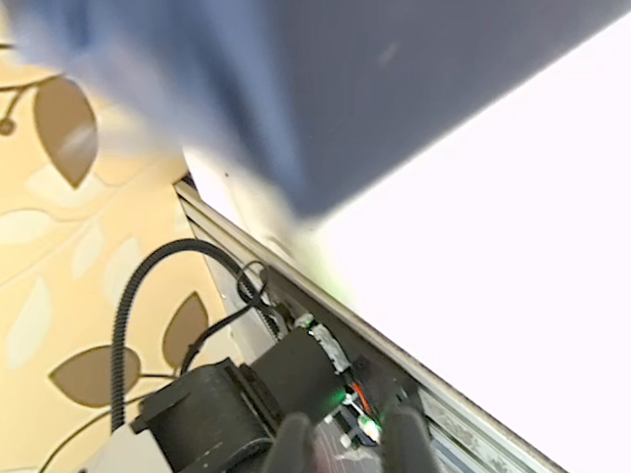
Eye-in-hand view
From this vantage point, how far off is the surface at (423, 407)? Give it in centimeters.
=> 42.7
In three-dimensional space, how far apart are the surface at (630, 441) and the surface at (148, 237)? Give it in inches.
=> 23.9
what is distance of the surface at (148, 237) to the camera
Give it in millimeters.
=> 775
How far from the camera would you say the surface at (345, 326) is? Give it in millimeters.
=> 476
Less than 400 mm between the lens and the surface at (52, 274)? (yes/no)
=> No
